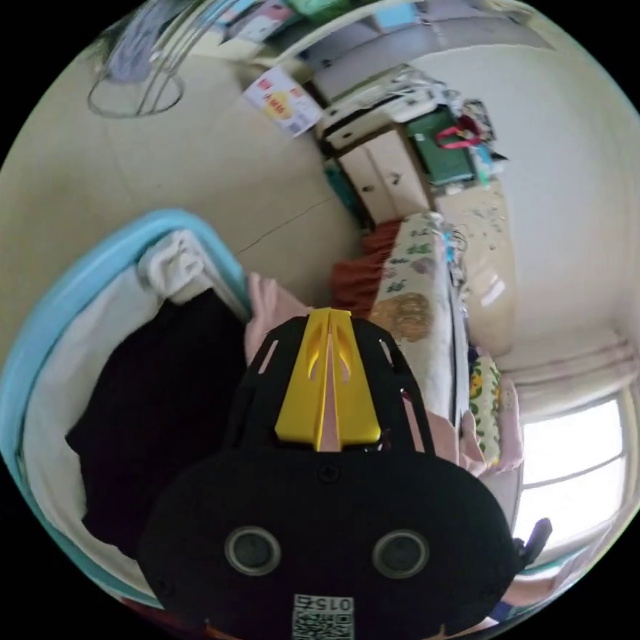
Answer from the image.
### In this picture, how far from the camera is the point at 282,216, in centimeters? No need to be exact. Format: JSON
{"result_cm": 67}

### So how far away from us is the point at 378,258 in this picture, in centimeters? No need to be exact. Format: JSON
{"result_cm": 69}

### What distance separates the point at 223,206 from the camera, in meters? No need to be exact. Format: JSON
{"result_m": 0.49}

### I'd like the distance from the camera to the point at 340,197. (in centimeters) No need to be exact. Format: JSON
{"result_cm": 106}

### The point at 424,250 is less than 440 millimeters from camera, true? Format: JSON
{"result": false}

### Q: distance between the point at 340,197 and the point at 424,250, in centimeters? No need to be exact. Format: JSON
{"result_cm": 67}

